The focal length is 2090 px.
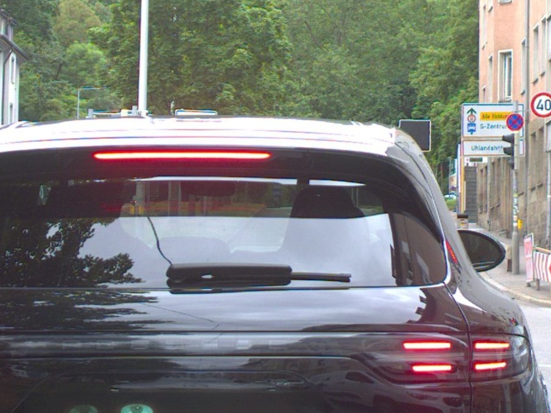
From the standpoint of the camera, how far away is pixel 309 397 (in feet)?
15.9

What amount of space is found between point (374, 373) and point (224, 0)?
2224 inches

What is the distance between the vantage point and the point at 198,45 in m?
61.5

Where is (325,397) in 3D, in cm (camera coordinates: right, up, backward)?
(12, -44, -480)

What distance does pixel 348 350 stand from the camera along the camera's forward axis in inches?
196

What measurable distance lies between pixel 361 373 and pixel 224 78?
58309mm

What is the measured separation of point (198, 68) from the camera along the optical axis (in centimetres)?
6191

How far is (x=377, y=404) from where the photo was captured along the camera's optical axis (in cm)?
494

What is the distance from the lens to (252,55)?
6027cm

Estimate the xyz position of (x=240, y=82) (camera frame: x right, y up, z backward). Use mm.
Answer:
(-1102, 3829, -64759)

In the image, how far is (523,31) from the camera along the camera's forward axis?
64580mm

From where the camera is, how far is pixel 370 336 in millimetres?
4904

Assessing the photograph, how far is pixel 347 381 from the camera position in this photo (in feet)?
16.3

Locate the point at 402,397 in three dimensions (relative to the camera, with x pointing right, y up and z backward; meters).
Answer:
(0.30, -0.44, -4.88)

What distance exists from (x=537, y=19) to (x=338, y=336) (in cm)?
5939
